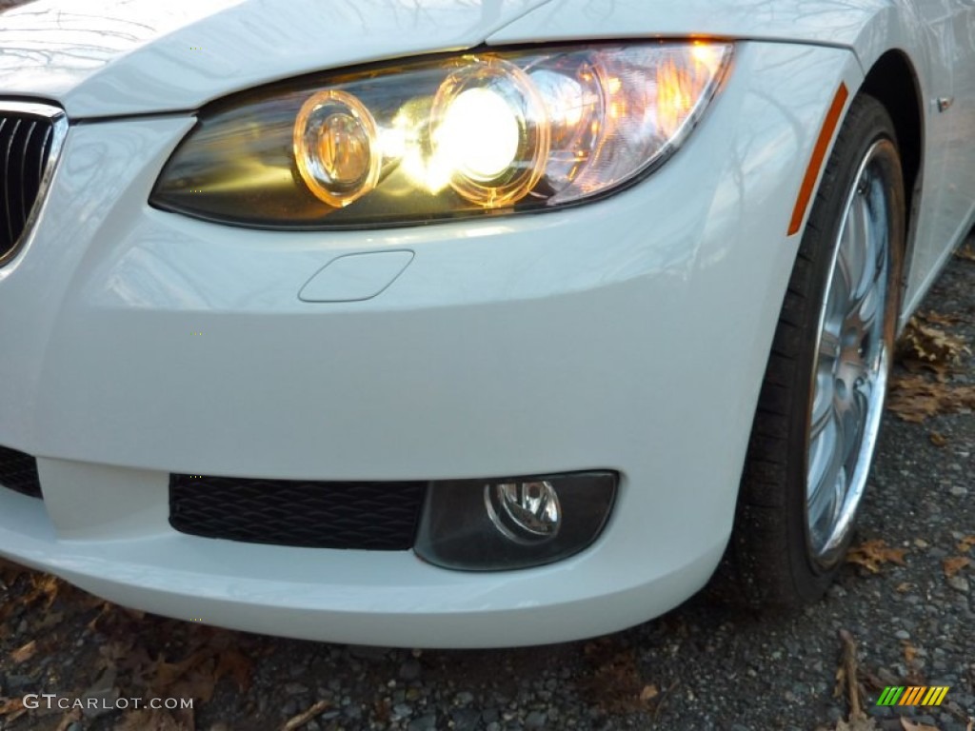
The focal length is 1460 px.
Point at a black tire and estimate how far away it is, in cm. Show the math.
Position in the image: (792, 367)
Endpoints: (761, 602), (874, 98)
Size in pixels = √((874 − 761)² + (602 − 98)²) = 517 px
True size ≈ 56.8 cm
Distance from the camera = focal length × true size / size in pixels = 1460 × 56.8 / 517 = 160.4 cm
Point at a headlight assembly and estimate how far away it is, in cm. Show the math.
Position in the image: (443, 134)
Endpoints: (158, 181), (716, 88)
Size in pixels = √((716 − 158)² + (181 − 88)²) = 566 px
True size ≈ 56.4 cm
Distance from the camera = focal length × true size / size in pixels = 1460 × 56.4 / 566 = 145.5 cm
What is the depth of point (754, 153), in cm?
144.6
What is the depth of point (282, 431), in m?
1.449
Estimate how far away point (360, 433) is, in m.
1.438
